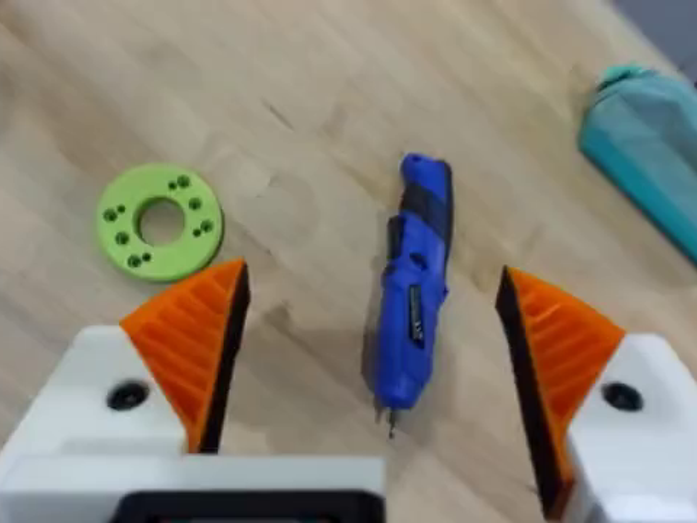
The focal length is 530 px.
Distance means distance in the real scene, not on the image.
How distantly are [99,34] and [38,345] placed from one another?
0.762ft

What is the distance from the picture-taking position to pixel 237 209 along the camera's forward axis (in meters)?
0.406

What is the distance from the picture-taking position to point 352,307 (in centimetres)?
41.2

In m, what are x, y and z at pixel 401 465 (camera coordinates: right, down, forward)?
(0.040, 0.154, 0.402)

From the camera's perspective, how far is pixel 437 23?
459 mm

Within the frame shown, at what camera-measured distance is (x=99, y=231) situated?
0.374m

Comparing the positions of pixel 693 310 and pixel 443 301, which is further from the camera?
pixel 693 310

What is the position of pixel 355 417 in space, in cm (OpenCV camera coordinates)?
(0.5, 11.7, 40.1)

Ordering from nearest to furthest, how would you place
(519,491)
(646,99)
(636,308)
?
1. (646,99)
2. (519,491)
3. (636,308)

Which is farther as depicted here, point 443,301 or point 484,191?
point 484,191

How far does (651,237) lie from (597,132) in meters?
0.116

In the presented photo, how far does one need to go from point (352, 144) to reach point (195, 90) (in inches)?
5.02

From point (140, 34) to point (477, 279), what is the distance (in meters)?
0.326

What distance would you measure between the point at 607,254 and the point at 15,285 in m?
0.462

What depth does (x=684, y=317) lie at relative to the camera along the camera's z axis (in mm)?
463

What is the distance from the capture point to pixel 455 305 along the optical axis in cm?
42.8

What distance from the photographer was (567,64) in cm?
47.3

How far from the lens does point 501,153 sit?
451 mm

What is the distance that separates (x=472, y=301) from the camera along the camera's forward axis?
431mm

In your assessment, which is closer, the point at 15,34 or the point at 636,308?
the point at 15,34

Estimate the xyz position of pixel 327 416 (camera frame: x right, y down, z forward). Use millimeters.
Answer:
(-15, 115, 397)

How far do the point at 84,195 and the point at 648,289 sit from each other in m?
0.465

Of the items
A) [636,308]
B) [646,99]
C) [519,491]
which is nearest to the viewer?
[646,99]
